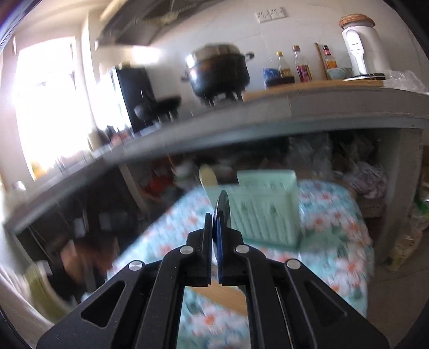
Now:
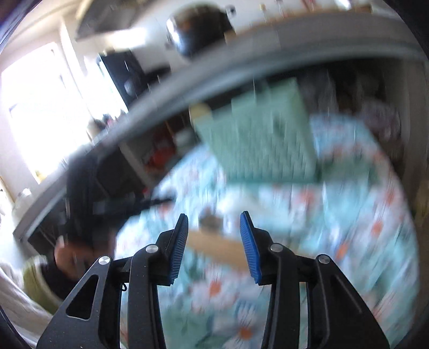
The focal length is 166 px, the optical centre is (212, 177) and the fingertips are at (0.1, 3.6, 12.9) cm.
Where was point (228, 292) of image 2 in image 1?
[220, 323]
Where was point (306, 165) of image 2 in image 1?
[289, 237]
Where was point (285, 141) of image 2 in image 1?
[276, 221]
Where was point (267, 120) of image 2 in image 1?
[264, 205]
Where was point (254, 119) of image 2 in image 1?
[254, 201]
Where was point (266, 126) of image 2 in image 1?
[263, 208]
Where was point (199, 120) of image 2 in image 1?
[208, 184]
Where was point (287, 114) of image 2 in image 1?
[281, 204]
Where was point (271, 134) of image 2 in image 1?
[267, 214]
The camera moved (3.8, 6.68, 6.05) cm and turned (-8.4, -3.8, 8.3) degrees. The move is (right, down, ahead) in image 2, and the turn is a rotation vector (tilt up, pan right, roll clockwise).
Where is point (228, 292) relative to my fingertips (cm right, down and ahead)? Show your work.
Match in image 1: (220, 323)
Lens distortion: too large to triangulate
Depth by eye ~ 15.0 cm
Right of the camera ~ 1.7 cm
Down from the camera ~ 12.7 cm
From the fingertips = (right, down, depth) - fingertips = (1.7, 12.7, 15.0) - (0.1, 3.6, 12.9) = (1.6, 9.1, 2.1) cm
Between the fingers? no
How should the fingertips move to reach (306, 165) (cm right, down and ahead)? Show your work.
Match in image 1: (289, 237)
Lens distortion: too large to triangulate
Depth by eye ~ 20.4 cm
Right of the camera ~ 13.1 cm
Down from the camera ~ -1.7 cm
From the fingertips = (right, down, depth) - fingertips = (13.1, -1.7, 20.4) - (0.1, 3.6, 12.9) = (13.0, -5.3, 7.5) cm
Between the fingers? no
